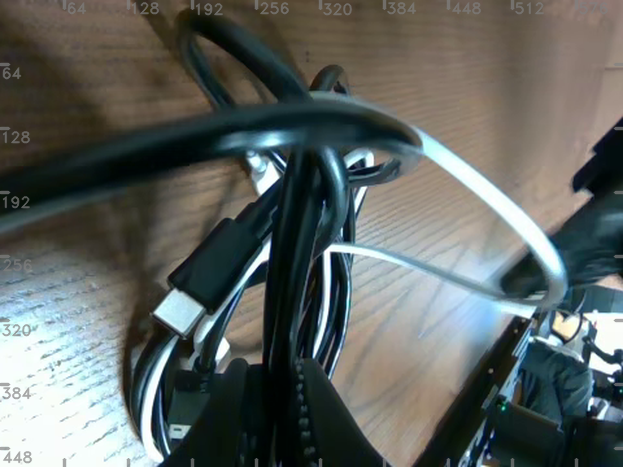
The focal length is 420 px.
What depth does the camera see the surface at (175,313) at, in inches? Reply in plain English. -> I'd estimate 4.5 inches.
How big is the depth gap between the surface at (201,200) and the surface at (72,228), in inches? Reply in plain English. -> Just about 1.3 inches.
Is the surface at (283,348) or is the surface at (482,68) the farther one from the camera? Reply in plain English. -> Looks like the surface at (482,68).
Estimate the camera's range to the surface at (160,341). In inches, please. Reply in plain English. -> 5.0 inches, roughly.
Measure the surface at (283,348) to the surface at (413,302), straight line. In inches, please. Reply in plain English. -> My estimate is 9.3 inches.
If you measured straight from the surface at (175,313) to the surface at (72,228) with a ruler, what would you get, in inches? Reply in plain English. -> The distance is about 1.4 inches.
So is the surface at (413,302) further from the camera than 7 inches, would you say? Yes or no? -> yes
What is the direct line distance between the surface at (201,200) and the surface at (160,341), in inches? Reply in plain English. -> About 1.8 inches.
